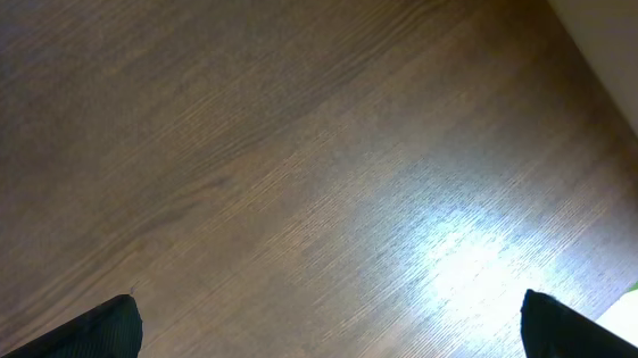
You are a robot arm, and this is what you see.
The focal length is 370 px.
Between the point at (x=92, y=5) and the point at (x=496, y=158), what's closest to the camera?
the point at (x=92, y=5)
Depth reading at the point at (x=176, y=150)?
around 335 mm
Please tell me the depth of the point at (x=241, y=344) as seen from the camera.
around 349 mm
Tell me how far into the scene the point at (x=26, y=97) sits, measured from the camera.
around 314 mm
